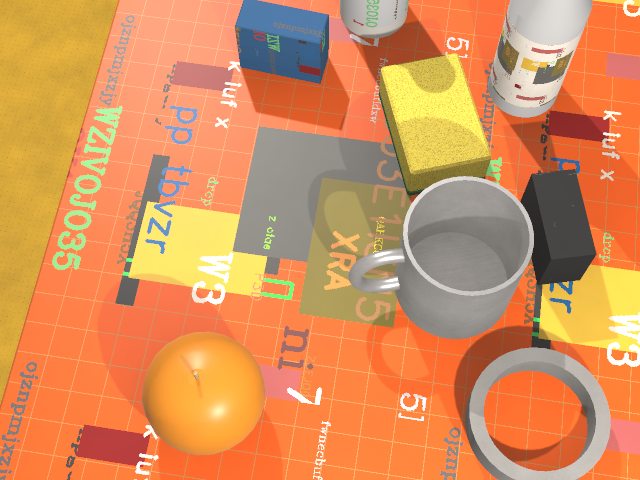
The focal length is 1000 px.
1. i need the depth for the sponge @ 433,121
(a) 755 millimeters (b) 1335 millimeters
(a) 755 millimeters
2. Which of the two, the point at 209,432 or the mug @ 458,254, is further from the camera?
(a) the mug @ 458,254 (b) the point at 209,432
(a) the mug @ 458,254
3. Estimate, in the real 3D scene, the distance from the point at 566,53 to the mug @ 458,254.
(a) 531 millimeters (b) 297 millimeters (c) 166 millimeters
(c) 166 millimeters
4. Is the box @ 282,40 out past 1000 millimeters from the camera?
(a) No (b) Yes
(a) No
5. I'd like the distance from the camera to the point at 69,150.
(a) 3139 millimeters (b) 5763 millimeters (c) 1709 millimeters (d) 10581 millimeters
(c) 1709 millimeters
